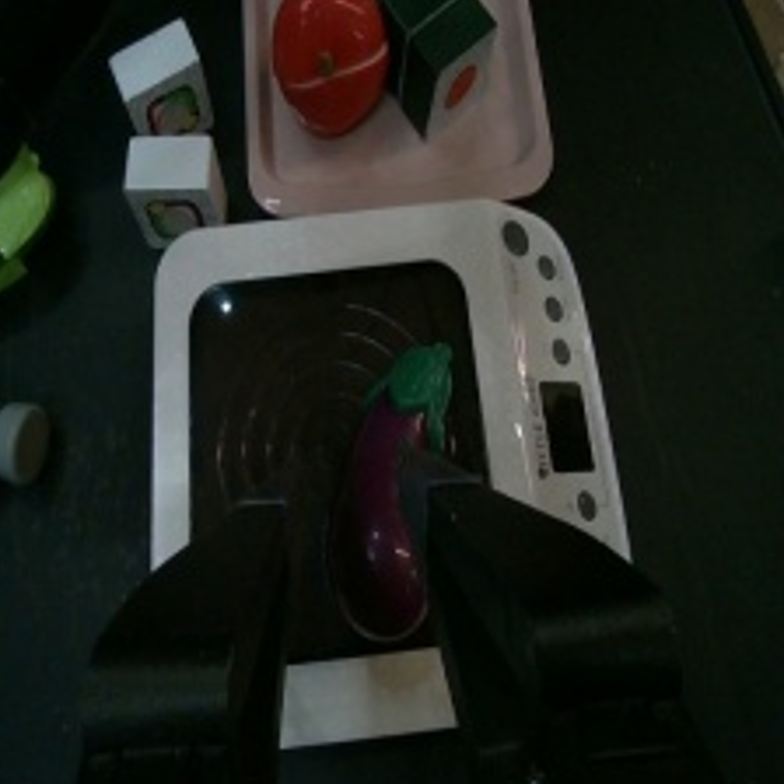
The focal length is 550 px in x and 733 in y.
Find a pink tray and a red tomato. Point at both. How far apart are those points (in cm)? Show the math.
Pink tray: at (264, 113), depth ≈ 29.3 cm
Red tomato: at (330, 43), depth ≈ 26.1 cm
Difference across the image ≈ 3.8 cm
Depth difference = 29.3 − 26.1 = 3.2 cm
Distance = √(difference across the image² + depth difference²) = √(3.8² + 3.2²) = 5.0 cm
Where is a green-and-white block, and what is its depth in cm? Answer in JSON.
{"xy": [428, 26], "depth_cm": 26.3}
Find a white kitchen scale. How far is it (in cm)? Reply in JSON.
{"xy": [516, 463], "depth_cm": 21.3}
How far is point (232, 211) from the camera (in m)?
0.282
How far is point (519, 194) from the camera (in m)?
0.274
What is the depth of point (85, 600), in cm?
23.4
